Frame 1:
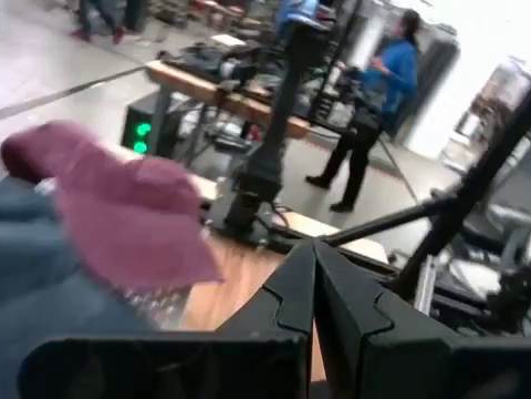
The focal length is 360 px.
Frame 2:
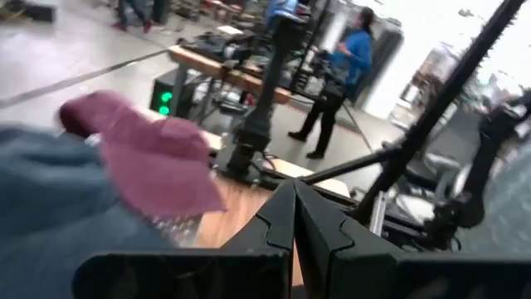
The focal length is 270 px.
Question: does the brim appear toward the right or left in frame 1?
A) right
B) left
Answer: B

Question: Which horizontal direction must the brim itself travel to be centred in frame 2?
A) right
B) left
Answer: A

